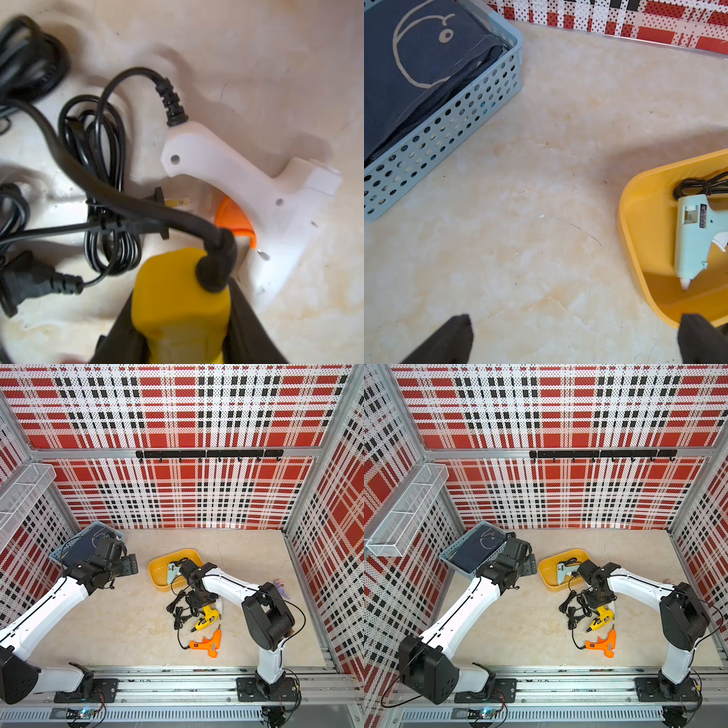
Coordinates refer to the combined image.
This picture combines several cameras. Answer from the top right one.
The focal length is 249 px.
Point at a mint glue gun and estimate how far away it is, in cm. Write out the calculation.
Pixel: (711, 233)
Opposite edges: (683, 196), (721, 248)
Apparent size = sqrt((721 - 683)^2 + (248 - 196)^2) = 64 px
Real size: about 7.8 cm
Depth = focal length * real size / apparent size = 249 * 7.8 / 64 = 30.3 cm
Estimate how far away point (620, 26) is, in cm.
46.3
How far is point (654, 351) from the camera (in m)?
0.292
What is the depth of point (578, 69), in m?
0.412
